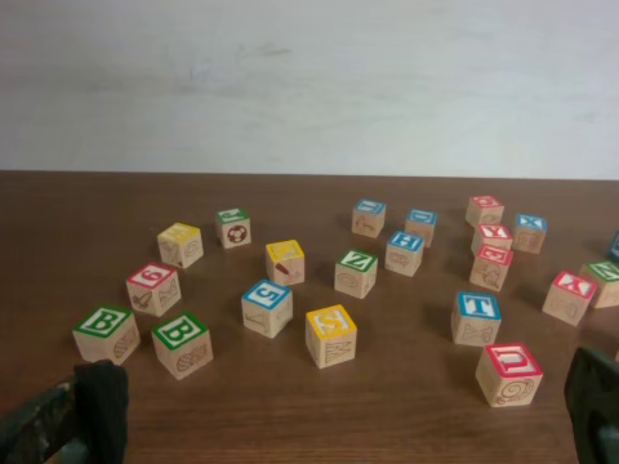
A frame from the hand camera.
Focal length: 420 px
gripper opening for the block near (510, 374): 4.4 cm
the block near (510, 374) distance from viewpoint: 27.5 cm
